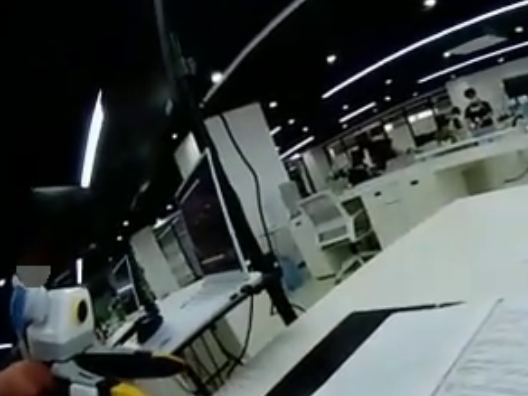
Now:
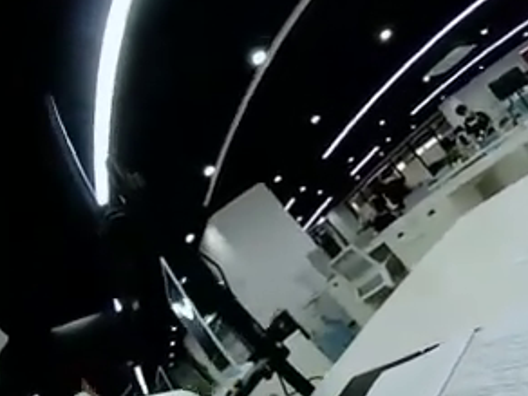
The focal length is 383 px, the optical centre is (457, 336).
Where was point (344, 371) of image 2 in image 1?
[339, 305]
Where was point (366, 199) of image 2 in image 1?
[345, 149]
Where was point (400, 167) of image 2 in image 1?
[388, 128]
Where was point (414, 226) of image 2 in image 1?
[393, 191]
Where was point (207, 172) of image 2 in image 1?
[213, 77]
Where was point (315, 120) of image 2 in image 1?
[330, 59]
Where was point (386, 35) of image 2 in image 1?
[430, 3]
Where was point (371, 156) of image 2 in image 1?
[365, 109]
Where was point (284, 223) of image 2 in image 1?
[267, 147]
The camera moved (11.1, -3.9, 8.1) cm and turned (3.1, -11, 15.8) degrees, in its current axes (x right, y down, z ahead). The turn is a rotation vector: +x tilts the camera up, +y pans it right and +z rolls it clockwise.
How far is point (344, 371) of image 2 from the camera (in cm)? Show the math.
Same point in image 1: (339, 305)
Lens distortion: small
With the camera's turn undone = (339, 305) rotated by (-3.1, 11, -15.8) degrees = (414, 348)
Parallax in x = 414 - 344 = 70 px
Pixels from centre = 414 - 457 = -43 px
Depth = (focal length * move right - pixels from centre * move ahead) / parallax = (383 * 11.1 - (-43) * 8.1) / 70 = (4251.3 - (-348.3)) / 70 = 4599.6 / 70 = 65.7 cm
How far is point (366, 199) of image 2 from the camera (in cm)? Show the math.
Same point in image 1: (345, 149)
Lens distortion: too large to triangulate
Depth ≈ 506.8 cm
